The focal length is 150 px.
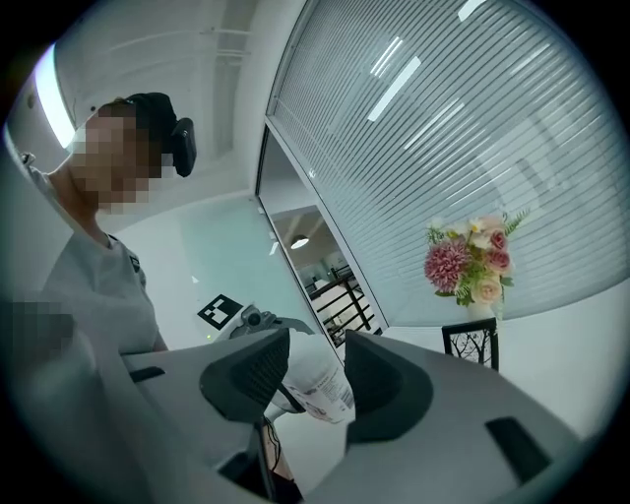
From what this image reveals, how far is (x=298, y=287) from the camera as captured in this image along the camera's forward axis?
1.50 meters

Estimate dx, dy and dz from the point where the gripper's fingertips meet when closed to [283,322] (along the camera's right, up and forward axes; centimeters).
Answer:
(-4.2, -5.1, 10.7)

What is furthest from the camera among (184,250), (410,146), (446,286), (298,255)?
(298,255)

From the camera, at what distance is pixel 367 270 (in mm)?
649

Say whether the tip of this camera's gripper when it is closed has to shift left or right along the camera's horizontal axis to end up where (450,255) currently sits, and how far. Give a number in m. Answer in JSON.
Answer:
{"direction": "right", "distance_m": 0.175}

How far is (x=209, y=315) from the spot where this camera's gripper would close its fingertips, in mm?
164

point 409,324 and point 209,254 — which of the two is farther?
point 209,254

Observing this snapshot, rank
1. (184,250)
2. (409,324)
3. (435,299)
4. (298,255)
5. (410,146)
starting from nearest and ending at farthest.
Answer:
(410,146) < (435,299) < (409,324) < (184,250) < (298,255)

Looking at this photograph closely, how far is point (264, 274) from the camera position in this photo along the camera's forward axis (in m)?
1.41

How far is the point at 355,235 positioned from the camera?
2.117 feet

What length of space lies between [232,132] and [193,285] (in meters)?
2.14

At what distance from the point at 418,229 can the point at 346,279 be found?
5.605 feet

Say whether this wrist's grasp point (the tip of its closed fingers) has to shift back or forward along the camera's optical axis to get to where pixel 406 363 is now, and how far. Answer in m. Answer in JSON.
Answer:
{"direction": "back", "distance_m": 0.049}

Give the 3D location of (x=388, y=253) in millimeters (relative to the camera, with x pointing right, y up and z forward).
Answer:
(282, 5, 540)

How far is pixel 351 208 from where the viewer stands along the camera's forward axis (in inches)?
24.07

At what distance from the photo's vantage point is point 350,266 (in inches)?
28.28

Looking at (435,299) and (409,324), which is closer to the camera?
(435,299)

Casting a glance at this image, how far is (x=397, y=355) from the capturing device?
0.07 m

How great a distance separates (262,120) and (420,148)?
1.21 meters

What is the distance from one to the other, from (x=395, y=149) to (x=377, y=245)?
0.35 metres

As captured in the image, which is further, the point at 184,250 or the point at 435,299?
the point at 184,250

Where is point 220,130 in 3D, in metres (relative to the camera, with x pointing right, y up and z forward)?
(-1.324, 1.731, 1.498)

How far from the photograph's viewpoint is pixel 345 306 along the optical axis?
2.06m

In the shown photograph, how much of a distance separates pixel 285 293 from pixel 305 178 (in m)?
1.07

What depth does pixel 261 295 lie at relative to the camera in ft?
4.39

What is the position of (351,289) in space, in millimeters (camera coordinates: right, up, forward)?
(521, -501, 2055)

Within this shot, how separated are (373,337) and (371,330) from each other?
225.2cm
